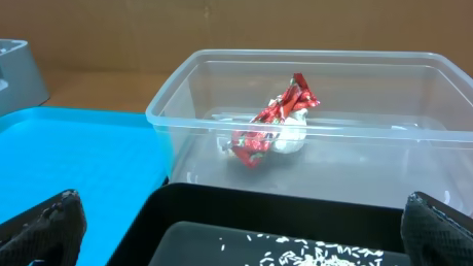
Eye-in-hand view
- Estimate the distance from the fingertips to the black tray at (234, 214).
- It's 22.8 centimetres.
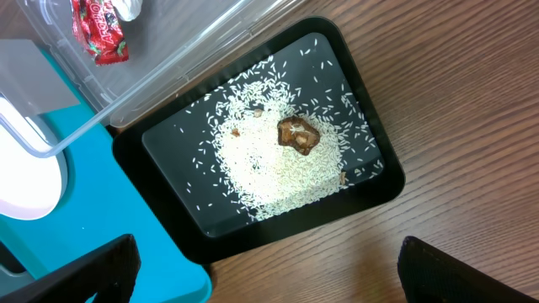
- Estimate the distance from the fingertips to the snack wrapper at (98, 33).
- It's 26.1 centimetres.
